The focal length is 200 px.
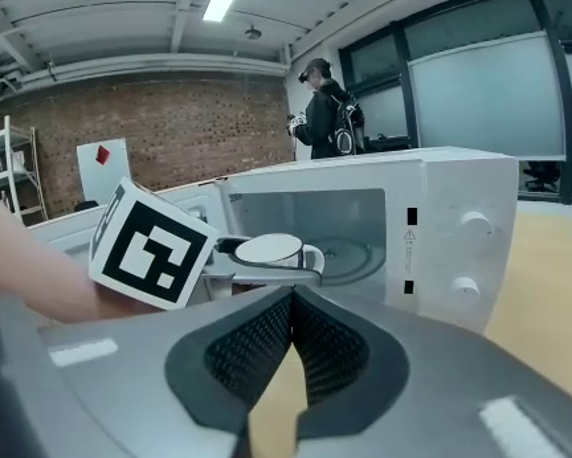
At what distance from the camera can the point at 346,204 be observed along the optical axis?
0.50 m

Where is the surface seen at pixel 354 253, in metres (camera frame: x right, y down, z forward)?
(0.148, 0.056, 0.427)

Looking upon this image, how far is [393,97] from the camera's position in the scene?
1914 millimetres

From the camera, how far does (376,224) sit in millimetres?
468

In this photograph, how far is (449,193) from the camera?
159 millimetres

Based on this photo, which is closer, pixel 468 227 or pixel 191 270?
pixel 191 270

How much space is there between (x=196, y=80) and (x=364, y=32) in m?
2.38

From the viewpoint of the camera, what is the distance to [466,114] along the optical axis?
4.472ft

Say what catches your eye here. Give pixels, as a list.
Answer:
- cup (265, 249)

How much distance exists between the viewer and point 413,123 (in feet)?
6.07

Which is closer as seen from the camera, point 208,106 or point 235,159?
point 208,106

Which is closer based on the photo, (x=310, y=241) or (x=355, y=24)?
(x=310, y=241)

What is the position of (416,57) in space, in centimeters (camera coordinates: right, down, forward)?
(151.3, -191.0, 149.1)

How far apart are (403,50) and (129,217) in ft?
9.40

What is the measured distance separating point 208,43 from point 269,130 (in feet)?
5.37

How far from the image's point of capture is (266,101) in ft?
9.39

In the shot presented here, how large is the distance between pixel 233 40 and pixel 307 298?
10.592 feet

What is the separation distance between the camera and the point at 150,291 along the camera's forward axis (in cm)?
11.5
